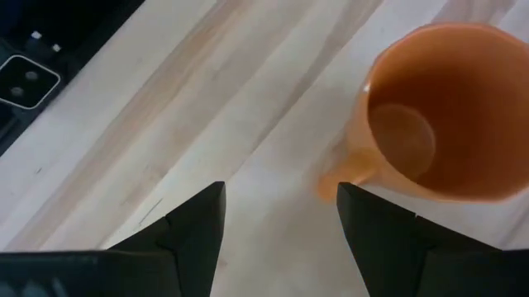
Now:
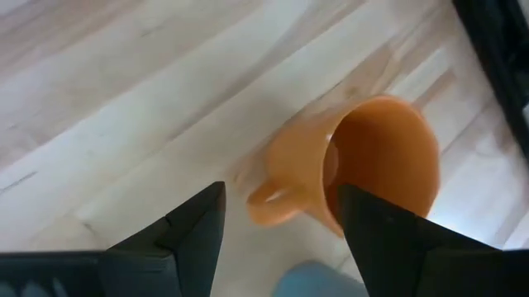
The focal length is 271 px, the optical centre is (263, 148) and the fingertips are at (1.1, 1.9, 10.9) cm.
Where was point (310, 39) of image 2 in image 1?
[362, 21]
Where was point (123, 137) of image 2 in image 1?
[215, 158]
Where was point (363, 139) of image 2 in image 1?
[442, 93]
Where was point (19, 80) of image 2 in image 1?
[145, 135]
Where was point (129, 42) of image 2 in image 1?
[206, 85]
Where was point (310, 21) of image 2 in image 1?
[358, 6]
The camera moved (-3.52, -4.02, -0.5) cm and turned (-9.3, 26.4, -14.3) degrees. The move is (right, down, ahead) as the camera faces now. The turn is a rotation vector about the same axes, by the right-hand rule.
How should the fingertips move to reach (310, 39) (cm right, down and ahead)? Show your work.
Match in image 1: (362, 21)
Lens distortion: small
Without the rotation = (362, 21) rotated by (9.3, -26.4, 14.3) degrees = (270, -10)
Parallax in y = -10 - 39 = -49 px
Pixels from centre = -10 - 148 = -158 px
Depth = (focal length * move down - pixels from centre * move ahead) / parallax = (271 * (-4.02) - (-158) * (-0.5)) / (-49) = (-1089.42 - 79) / (-49) = -1168.42 / (-49) = 23.8 cm
Right of the camera = (x - centre x) * depth / focal length = (310 - 263) * 23.8 / 271 = 4.1 cm
Down from the camera = (y - centre y) * depth / focal length = (39 - 148) * 23.8 / 271 = -9.6 cm
From the fingertips = (right, down, depth) - fingertips = (4.1, -9.6, 23.8) - (1.1, 1.9, 10.9) = (3.0, -11.5, 12.9) cm
If I closed now, would that point be between the fingertips? no
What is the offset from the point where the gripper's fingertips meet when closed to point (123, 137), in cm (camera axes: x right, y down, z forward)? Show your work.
Match in image 1: (215, 158)
Lens distortion: small
Without the rotation = (215, 158) rotated by (9.3, -26.4, 14.3) degrees = (67, 77)
Parallax in y = 77 - 137 = -60 px
Pixels from centre = 77 - 148 = -71 px
Depth = (focal length * move down - pixels from centre * move ahead) / parallax = (271 * (-4.02) - (-71) * (-0.5)) / (-60) = (-1089.42 - 35.5) / (-60) = -1124.92 / (-60) = 18.7 cm
Right of the camera = (x - centre x) * depth / focal length = (123 - 263) * 18.7 / 271 = -9.7 cm
Down from the camera = (y - centre y) * depth / focal length = (137 - 148) * 18.7 / 271 = -0.8 cm
From the fingertips = (right, down, depth) - fingertips = (-9.7, -0.8, 18.7) - (1.1, 1.9, 10.9) = (-10.8, -2.7, 7.8) cm
If I closed now, would that point be between the fingertips? no
